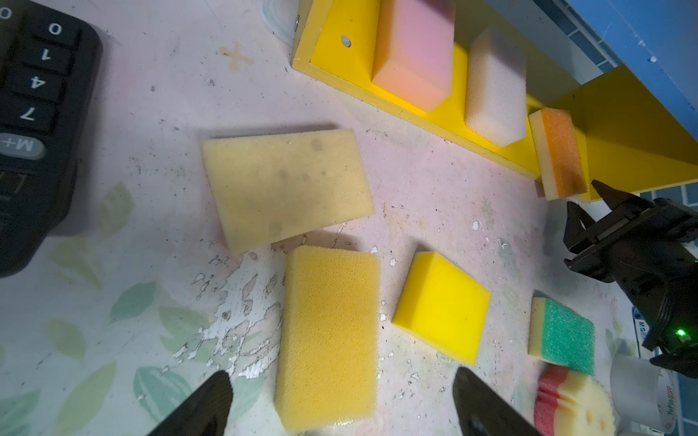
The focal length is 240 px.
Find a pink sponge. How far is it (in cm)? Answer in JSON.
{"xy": [413, 61], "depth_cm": 21.1}
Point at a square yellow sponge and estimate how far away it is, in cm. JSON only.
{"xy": [444, 302], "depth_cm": 22.4}
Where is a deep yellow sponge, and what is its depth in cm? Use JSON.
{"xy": [328, 353], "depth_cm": 17.0}
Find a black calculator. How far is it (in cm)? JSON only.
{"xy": [49, 44], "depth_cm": 13.3}
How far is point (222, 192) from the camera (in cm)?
15.6
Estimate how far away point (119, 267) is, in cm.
14.7
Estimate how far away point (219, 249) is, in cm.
17.1
